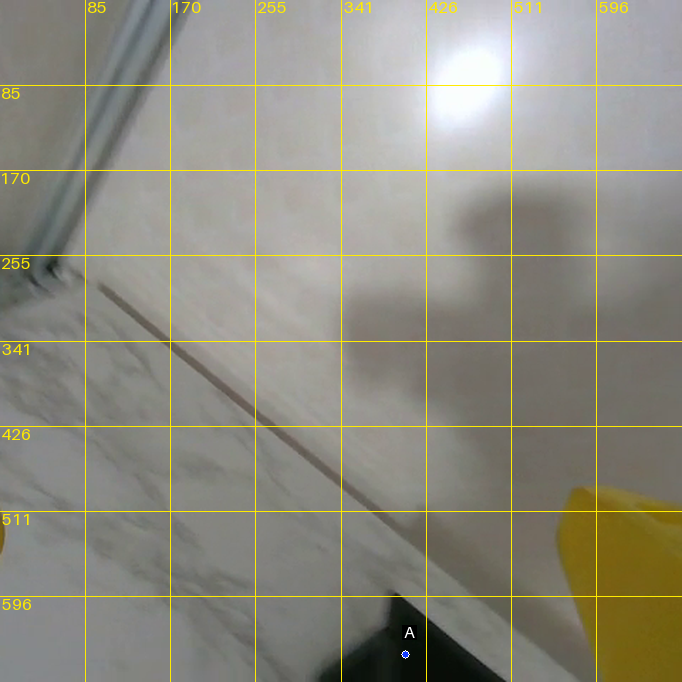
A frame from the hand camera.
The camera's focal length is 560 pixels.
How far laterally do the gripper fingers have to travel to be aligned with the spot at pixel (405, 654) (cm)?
right 7.6 cm
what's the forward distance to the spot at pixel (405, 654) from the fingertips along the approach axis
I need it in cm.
about 12.9 cm
